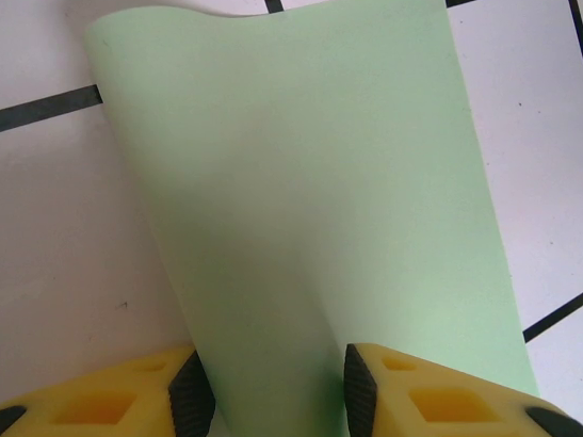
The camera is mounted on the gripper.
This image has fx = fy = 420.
Please give the three-axis offset from the jaws to the thin pale mint-green paper sheet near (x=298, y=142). [millimetres] No need to be exact. Don't use digits.

Right: six millimetres, up: forty-two millimetres, forward: twenty-seven millimetres

